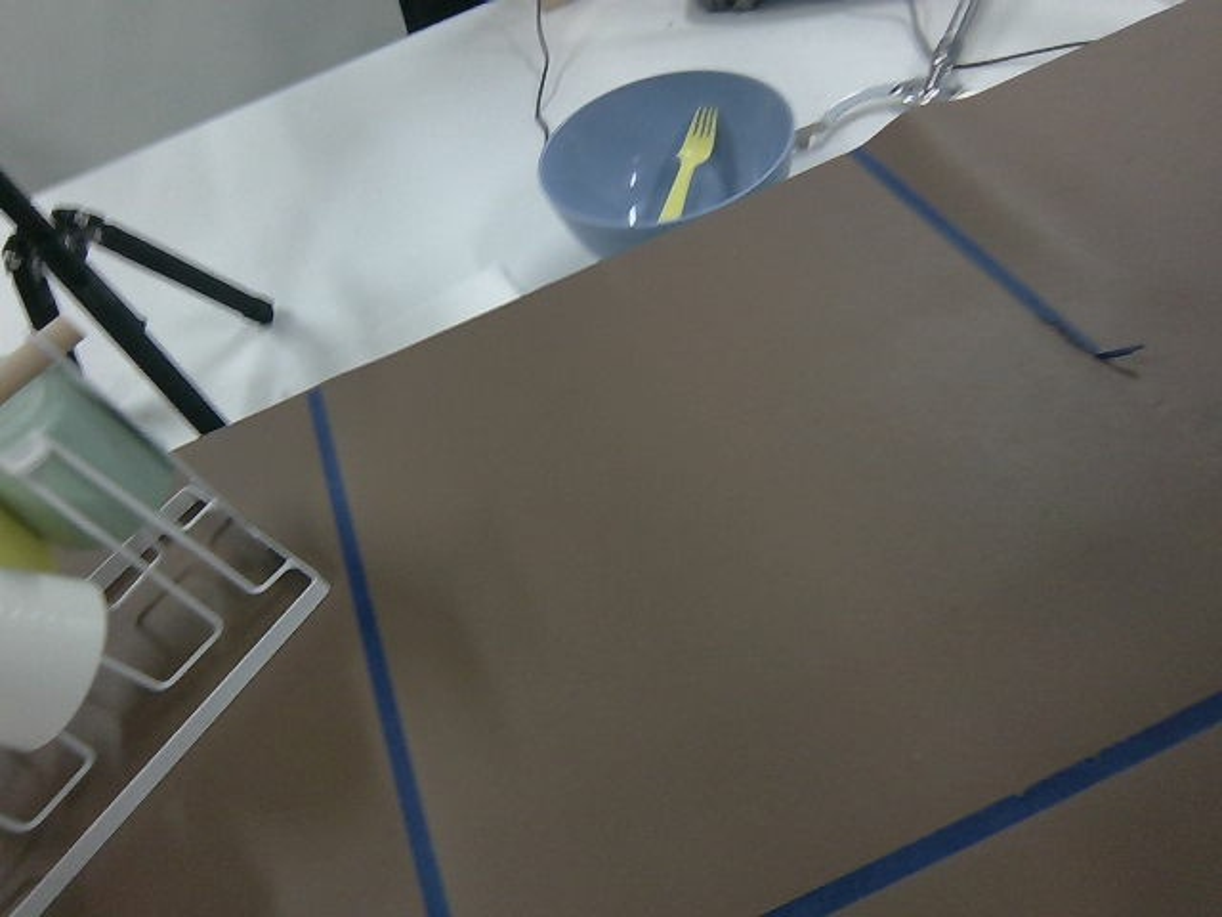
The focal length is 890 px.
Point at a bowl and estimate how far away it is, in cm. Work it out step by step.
Location: (608, 163)
Edge pixels: (551, 201), (781, 97)
Span in pixels = √((781 − 551)² + (201 − 97)²) = 252 px
Physical span ≈ 18.9 cm
Depth = focal length × physical span ÷ span in pixels = 890 × 18.9 ÷ 252 = 66.8 cm
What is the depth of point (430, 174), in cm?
88.3
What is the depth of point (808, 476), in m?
0.451
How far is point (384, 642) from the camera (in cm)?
45.1
